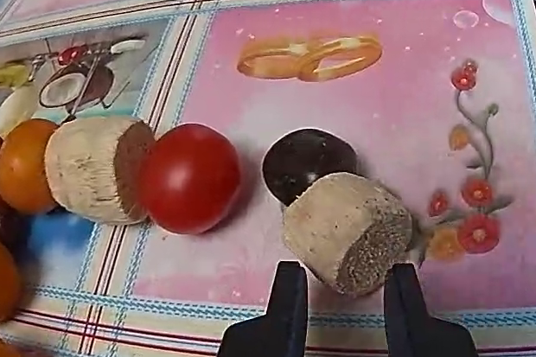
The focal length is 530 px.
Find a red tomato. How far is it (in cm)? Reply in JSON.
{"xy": [190, 172], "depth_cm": 14.2}
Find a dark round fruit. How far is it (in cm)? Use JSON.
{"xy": [301, 156], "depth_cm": 14.6}
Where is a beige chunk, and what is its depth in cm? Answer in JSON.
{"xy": [94, 156], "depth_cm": 14.4}
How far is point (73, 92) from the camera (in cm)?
20.9
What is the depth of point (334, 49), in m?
0.195
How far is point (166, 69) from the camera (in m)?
0.206
